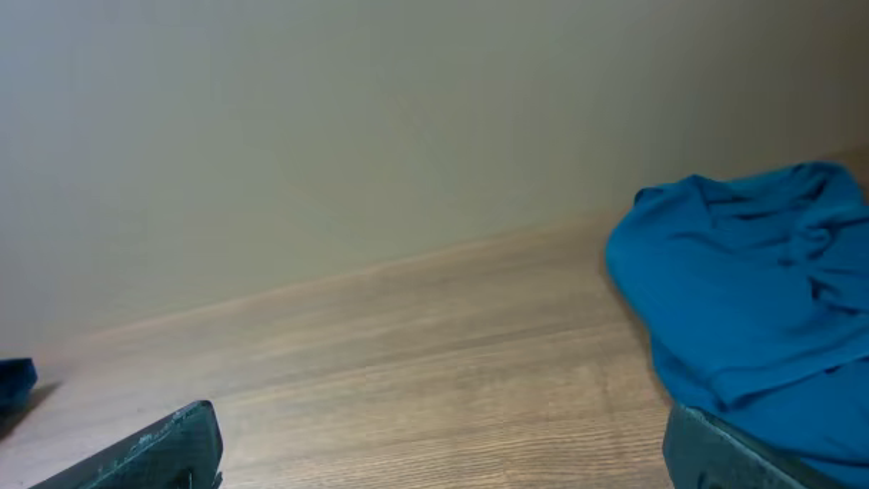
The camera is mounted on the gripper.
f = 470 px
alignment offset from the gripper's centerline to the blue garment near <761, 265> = Right 25.2cm / down 9.3cm
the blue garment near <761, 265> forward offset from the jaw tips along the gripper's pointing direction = 27.2cm
